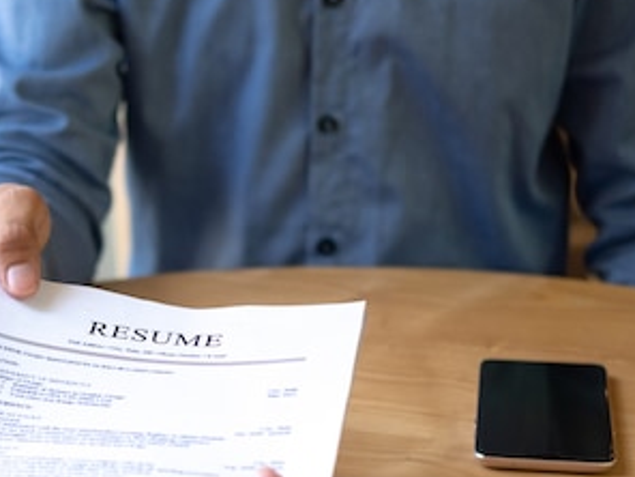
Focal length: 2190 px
How far from the camera would you say the resume paper located at [104, 473] is, in cm? approximately 104.7 cm
Quick check: width of the smartphone located at [543, 415], in cm? approximately 7.1 cm
How much distance separates the camera from the smartphone located at [543, 415], in cm? approximately 114.5 cm
